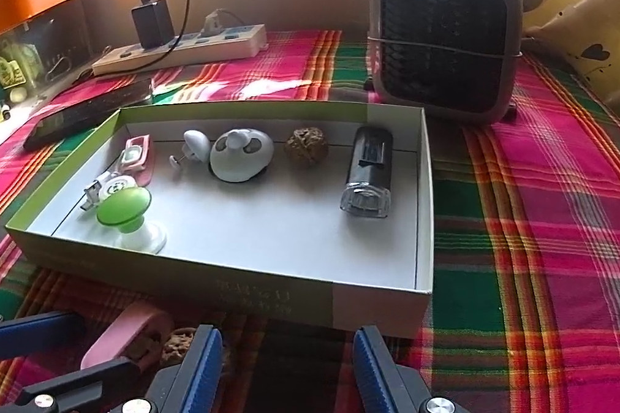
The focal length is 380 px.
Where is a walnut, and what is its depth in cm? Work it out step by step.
Position in the image: (309, 143)
Opposite edges: (286, 152), (327, 142)
Size in the image = √((327 - 286)² + (152 - 142)²) = 42 px
True size ≈ 2.6 cm
Distance = focal length × true size / size in the image = 380 × 2.6 / 42 = 23.5 cm
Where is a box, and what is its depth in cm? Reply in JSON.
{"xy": [271, 246], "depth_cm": 20.3}
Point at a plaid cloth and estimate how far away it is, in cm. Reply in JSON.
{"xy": [581, 298], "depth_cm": 15.2}
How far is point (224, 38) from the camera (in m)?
0.423
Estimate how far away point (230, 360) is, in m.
0.161
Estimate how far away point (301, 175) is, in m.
0.240
